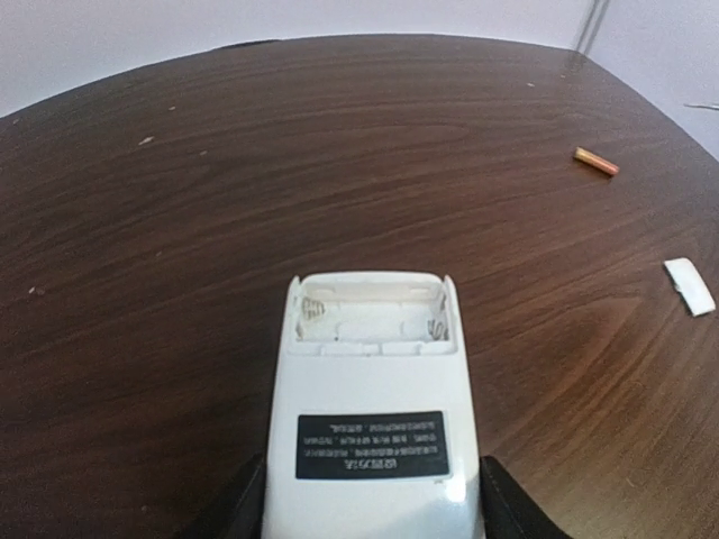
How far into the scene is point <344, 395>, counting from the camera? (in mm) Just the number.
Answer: 93
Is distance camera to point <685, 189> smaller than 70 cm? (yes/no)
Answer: yes
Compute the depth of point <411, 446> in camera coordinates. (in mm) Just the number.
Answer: 85
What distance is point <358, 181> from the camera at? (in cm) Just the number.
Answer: 23.2
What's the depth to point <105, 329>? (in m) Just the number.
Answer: 0.152
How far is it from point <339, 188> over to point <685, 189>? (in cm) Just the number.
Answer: 39.1
